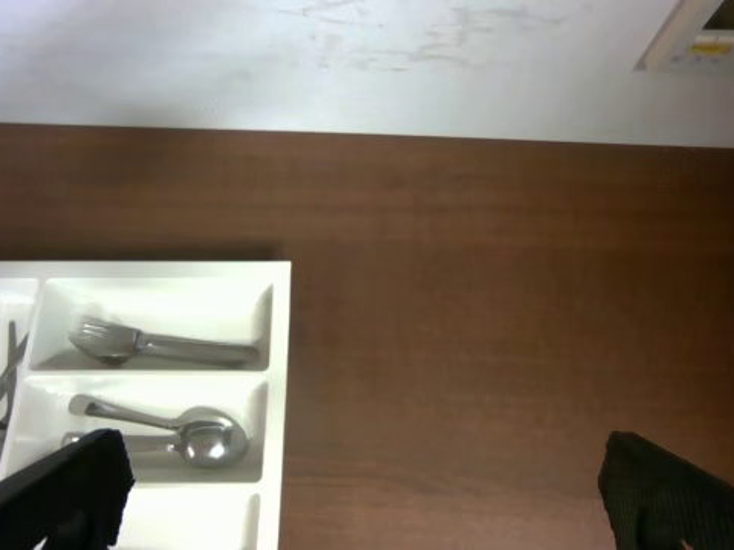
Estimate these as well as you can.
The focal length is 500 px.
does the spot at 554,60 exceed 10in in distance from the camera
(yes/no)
yes
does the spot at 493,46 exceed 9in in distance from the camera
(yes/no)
yes
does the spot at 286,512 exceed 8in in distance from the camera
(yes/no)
yes
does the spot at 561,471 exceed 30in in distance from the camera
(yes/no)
no
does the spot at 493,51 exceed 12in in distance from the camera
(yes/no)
yes
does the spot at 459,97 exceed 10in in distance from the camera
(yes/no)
yes
